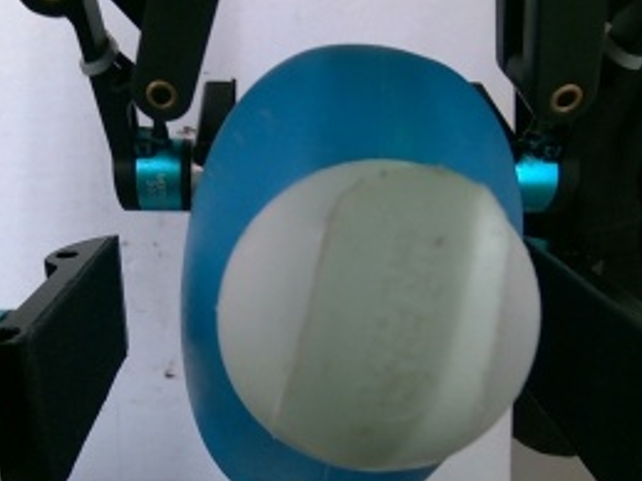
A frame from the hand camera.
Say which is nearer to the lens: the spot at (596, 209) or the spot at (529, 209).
spot at (529, 209)

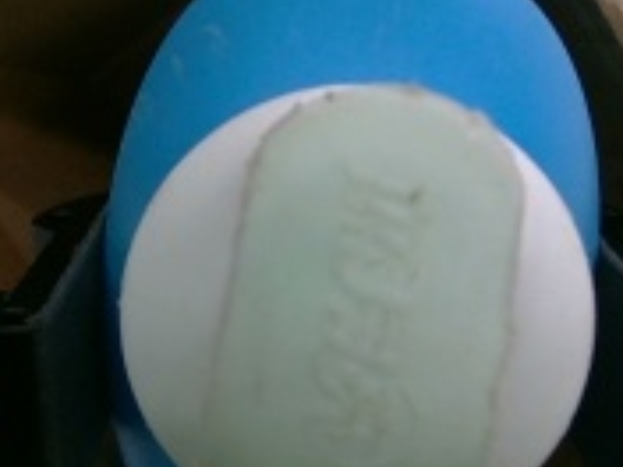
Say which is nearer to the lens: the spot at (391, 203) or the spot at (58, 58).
spot at (391, 203)

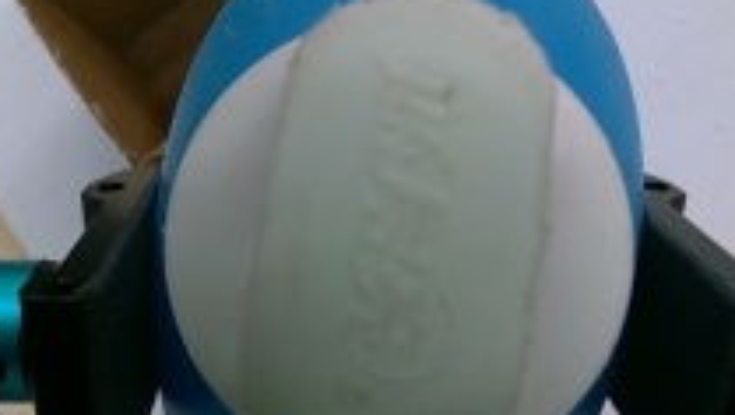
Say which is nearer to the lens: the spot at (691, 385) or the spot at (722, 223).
spot at (691, 385)

